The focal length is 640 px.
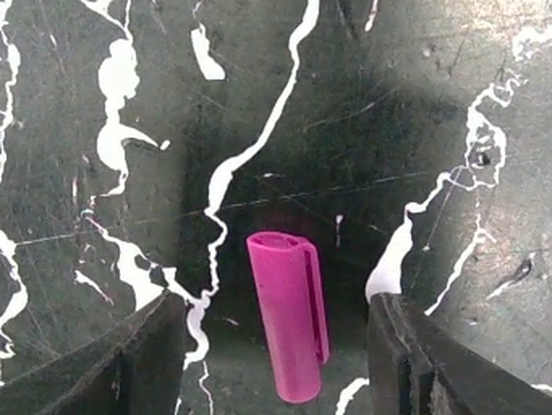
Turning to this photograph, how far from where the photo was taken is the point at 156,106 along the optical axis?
0.140 meters

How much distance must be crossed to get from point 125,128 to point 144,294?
4.1 centimetres

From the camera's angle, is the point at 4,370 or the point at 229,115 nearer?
the point at 229,115

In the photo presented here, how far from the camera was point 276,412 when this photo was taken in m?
0.164

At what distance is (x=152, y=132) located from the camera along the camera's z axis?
14.2 centimetres

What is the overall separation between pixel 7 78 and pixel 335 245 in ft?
0.266

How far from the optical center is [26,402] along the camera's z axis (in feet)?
0.265

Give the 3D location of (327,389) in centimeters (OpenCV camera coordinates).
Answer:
(1.3, 4.6, 16.0)

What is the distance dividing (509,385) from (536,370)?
0.245 ft

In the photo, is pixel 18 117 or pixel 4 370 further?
pixel 4 370

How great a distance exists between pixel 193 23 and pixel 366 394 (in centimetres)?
9.8

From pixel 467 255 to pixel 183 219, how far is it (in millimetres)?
65

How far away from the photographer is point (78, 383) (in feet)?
0.287

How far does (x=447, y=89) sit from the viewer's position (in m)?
0.131

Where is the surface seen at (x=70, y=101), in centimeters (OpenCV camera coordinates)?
(-4.5, -2.3, 14.2)

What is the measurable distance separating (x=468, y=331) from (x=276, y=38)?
0.081 meters

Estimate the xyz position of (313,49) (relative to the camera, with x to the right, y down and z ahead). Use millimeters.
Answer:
(8, -32, 132)

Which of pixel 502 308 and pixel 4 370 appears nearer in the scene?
pixel 502 308

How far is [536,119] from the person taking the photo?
13.1 centimetres

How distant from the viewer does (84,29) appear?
0.136 m

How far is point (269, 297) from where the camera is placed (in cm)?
14.3
